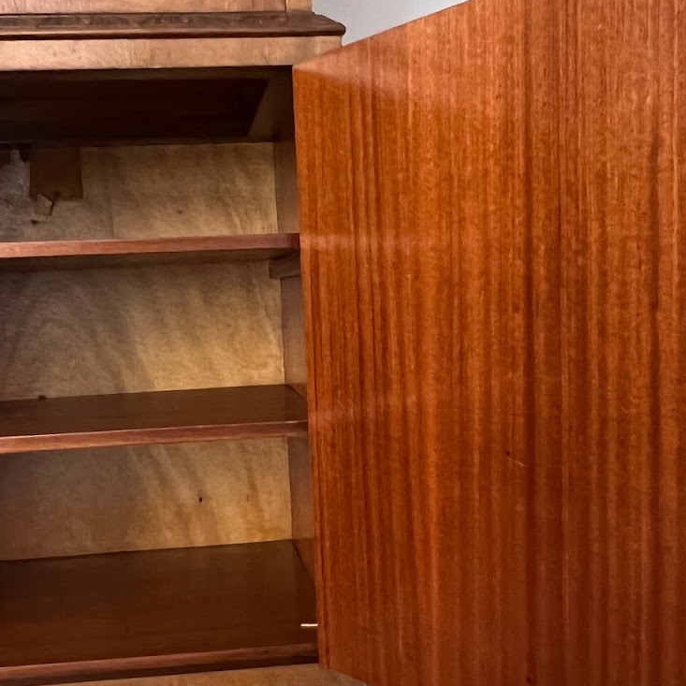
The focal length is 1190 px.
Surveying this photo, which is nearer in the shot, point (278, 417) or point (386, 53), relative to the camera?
point (386, 53)

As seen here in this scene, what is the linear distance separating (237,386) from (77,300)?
0.24 m

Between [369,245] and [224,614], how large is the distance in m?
0.48

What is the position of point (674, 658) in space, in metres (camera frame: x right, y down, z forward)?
(0.22, 0.21, 0.79)

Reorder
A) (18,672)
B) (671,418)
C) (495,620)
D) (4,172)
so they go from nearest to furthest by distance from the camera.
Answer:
(671,418), (495,620), (18,672), (4,172)

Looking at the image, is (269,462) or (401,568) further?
(269,462)

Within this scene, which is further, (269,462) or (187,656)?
(269,462)

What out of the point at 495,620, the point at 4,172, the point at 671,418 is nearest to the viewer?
the point at 671,418

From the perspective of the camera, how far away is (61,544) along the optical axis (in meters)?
1.61

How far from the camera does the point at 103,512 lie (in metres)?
1.61

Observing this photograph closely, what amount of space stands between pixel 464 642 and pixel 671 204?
40 centimetres

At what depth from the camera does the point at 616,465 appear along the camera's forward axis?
2.68 ft

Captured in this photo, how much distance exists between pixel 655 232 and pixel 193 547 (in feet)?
3.28

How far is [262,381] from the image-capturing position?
163 centimetres

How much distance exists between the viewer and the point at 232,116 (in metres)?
1.42

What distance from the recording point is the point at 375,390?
102 cm

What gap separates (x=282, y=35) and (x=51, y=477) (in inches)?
30.4

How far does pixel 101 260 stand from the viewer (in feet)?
5.13

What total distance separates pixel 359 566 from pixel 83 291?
71cm

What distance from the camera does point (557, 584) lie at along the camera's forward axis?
87 centimetres

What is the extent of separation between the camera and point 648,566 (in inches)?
31.5

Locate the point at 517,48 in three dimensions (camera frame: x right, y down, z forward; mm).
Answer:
(124, -209, 858)

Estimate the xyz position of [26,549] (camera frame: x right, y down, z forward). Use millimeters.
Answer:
(-429, 281, 1602)
